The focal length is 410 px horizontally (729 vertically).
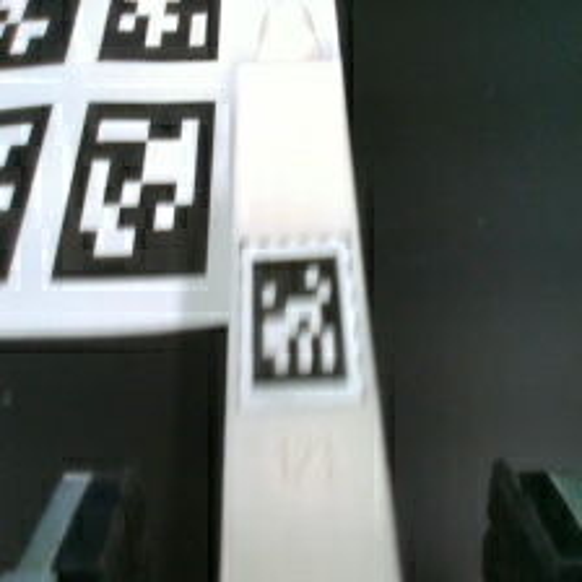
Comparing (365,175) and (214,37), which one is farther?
(214,37)

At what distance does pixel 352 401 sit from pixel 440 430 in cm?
4.3

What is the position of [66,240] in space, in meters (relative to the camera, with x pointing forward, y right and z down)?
(0.134, -0.075, -0.008)

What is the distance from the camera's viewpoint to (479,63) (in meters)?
0.17

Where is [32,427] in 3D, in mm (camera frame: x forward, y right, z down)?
(112, -71, 22)

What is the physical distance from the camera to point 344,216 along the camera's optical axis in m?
0.10

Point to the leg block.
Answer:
(300, 157)

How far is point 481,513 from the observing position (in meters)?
0.10

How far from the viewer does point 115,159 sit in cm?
14.7

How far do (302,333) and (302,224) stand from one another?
0.02 metres

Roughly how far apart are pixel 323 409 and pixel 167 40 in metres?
0.13

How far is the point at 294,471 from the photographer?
7.6cm

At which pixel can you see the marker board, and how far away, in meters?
[118, 183], 0.143 meters

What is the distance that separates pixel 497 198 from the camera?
14.1 cm

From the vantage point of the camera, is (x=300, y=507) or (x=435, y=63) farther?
(x=435, y=63)

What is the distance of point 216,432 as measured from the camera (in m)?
0.11

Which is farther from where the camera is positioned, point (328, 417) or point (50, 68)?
point (50, 68)

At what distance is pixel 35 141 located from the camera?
0.15 m

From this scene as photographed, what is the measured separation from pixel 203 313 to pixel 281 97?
4.3 cm
